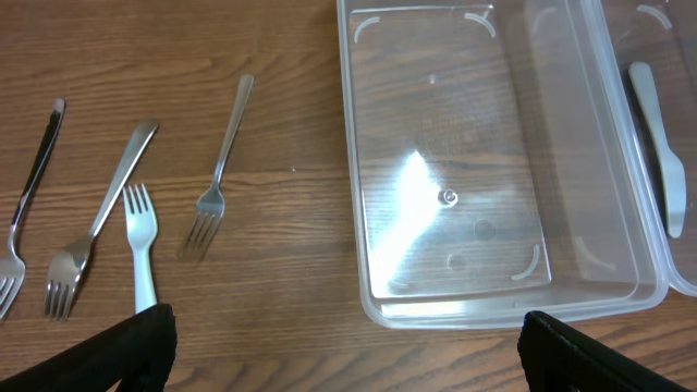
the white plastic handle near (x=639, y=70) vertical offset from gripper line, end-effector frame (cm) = up 3.2
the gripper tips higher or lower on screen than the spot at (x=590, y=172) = lower
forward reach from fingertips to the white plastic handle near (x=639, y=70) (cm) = 30.3
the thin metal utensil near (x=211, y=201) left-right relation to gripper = left
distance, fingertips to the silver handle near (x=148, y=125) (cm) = 31.3
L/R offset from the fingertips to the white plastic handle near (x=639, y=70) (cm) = right 29.2
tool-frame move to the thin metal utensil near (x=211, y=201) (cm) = left 12.1, down 6.9, forward 20.7
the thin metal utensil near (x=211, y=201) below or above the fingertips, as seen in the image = above
